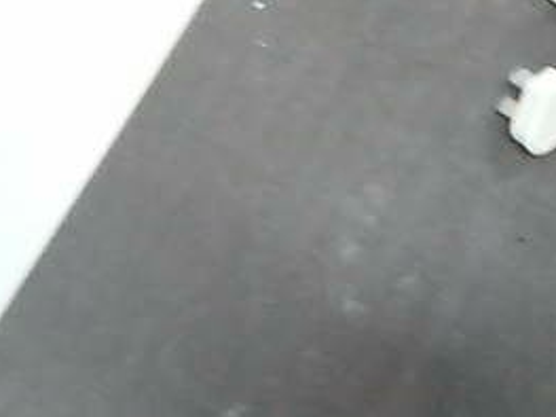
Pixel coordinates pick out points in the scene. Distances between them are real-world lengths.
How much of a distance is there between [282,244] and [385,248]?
65mm

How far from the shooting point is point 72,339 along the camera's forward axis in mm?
583

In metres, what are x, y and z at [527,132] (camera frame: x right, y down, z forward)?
(0.118, -0.036, 0.456)

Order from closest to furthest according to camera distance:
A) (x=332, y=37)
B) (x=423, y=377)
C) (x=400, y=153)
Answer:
(x=423, y=377)
(x=400, y=153)
(x=332, y=37)

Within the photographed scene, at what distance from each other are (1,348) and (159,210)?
139 mm

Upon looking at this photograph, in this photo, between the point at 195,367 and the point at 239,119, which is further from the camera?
the point at 239,119

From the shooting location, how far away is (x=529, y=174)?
1.519 ft

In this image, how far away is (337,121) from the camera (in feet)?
1.784

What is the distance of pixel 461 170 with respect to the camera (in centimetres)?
48.5

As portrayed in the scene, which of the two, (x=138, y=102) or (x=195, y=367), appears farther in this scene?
(x=138, y=102)

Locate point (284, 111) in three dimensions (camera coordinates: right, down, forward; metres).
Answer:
(0.004, -0.057, 0.568)

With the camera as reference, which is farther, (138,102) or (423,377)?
(138,102)

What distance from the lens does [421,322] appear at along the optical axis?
0.461 m

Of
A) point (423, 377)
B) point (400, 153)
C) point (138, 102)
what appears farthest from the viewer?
point (138, 102)

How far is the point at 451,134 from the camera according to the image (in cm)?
49.7

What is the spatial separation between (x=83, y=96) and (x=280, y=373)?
0.745 feet

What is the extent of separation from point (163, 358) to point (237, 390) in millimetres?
57

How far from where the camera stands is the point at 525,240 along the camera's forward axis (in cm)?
45.0

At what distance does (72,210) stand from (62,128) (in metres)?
0.059

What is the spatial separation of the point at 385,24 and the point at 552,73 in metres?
0.128

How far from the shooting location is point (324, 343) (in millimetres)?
486

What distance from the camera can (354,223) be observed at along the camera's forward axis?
508 millimetres

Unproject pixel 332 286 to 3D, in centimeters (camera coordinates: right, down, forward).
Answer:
(2.9, 4.1, 49.8)
